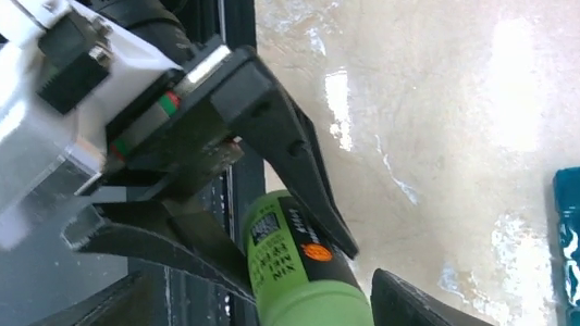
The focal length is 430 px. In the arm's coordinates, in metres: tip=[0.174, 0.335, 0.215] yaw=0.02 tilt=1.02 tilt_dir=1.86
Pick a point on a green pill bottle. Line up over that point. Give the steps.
Green pill bottle: pixel (315, 311)
Where the gripper would land: (293, 277)
Offset right in the picture: about 0.013 m
Offset up in the picture: about -0.013 m
Picture right, in the arm's axes = (cos(yaw), sin(yaw)) = (cos(0.02), sin(0.02)) = (1.000, 0.020)
Picture up, in the arm's axes = (-sin(yaw), cos(yaw)) = (-0.020, 1.000)
Move = offset right * picture right + offset up * picture up = 0.013 * (1.000, 0.020) + (-0.013) * (-0.020, 1.000) = (0.013, -0.013) m
New position = tip + move = (0.174, 0.335) + (0.013, -0.013) = (0.187, 0.322) m
Length of the move = sqrt(0.013^2 + (-0.013)^2) = 0.018 m
Lined up to begin with (within 0.02 m)? 0.018 < 0.02, so yes
